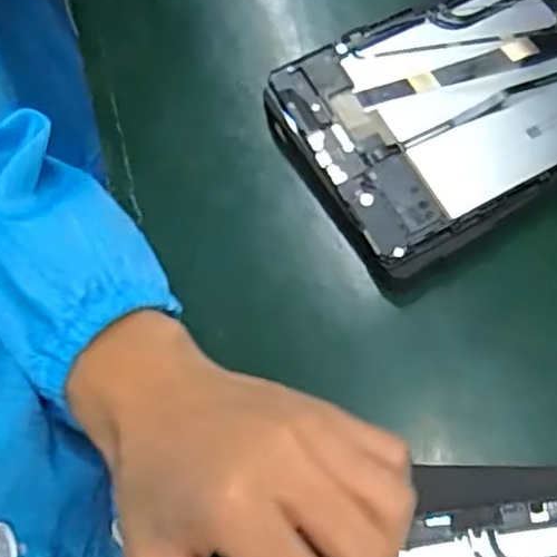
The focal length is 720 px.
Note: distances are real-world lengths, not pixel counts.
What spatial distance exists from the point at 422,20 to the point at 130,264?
24.1 cm

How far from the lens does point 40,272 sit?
33.7 cm

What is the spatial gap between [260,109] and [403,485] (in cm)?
26.5

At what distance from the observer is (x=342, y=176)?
1.332 feet

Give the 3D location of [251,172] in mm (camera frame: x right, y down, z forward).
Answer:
(-14, -68, 455)

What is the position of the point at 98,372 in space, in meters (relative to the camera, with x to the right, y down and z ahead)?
(-0.074, 0.039, 0.328)

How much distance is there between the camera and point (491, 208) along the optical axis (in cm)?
38.7

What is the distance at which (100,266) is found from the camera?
35.4cm

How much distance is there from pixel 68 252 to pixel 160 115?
6.27 inches

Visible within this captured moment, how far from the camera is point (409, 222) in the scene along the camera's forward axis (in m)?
0.387

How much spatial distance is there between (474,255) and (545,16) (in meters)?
0.171

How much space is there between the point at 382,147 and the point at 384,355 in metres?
0.122

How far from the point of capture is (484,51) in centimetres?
42.6

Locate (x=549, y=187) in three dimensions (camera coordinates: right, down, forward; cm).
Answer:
(15.5, -5.2, 38.7)

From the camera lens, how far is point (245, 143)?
1.503 feet

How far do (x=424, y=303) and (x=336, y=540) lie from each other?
177 millimetres

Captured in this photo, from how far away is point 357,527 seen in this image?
0.270 metres

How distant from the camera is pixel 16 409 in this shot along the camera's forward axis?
1.043ft
